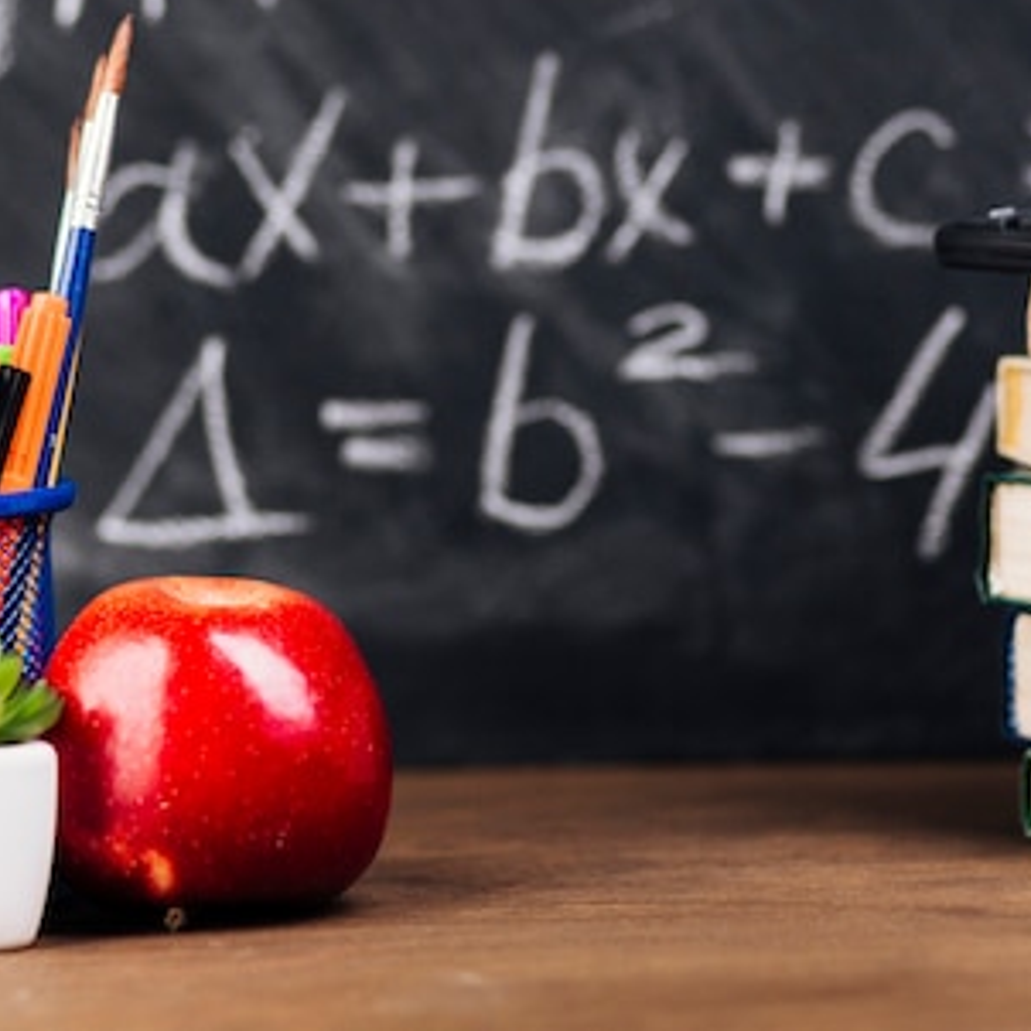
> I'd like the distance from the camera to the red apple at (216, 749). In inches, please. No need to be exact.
The depth is 42 inches.
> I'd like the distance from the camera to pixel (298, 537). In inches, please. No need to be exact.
The depth is 50 inches.
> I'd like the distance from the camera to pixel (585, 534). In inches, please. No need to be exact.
The depth is 51 inches.
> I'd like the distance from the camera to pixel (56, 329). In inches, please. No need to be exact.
The depth is 43 inches.
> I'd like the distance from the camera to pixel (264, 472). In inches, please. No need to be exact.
The depth is 50 inches.
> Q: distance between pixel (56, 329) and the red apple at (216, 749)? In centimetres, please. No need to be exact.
Around 11 centimetres.
